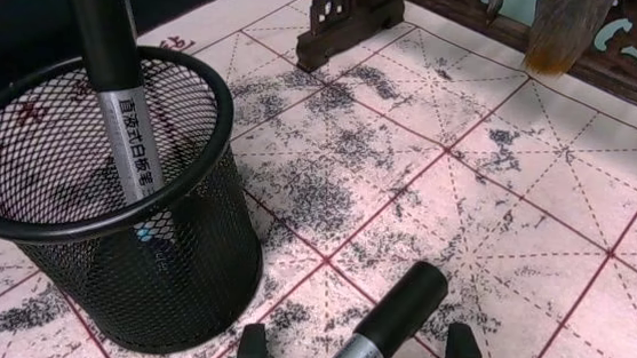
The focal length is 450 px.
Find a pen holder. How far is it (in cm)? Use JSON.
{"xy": [161, 269], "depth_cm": 15.0}
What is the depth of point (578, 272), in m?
0.214
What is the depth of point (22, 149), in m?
0.174
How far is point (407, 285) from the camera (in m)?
0.196
